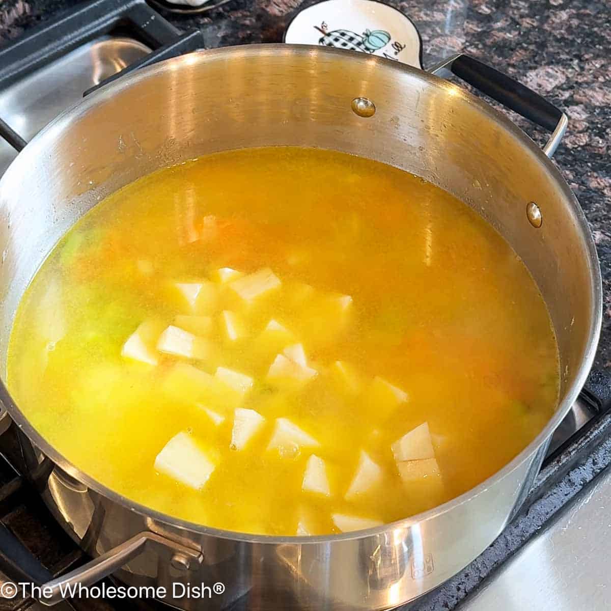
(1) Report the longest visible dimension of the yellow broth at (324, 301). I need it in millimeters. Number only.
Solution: 297
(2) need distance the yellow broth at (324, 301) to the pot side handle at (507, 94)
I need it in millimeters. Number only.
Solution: 155
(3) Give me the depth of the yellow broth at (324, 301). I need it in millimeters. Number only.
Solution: 701
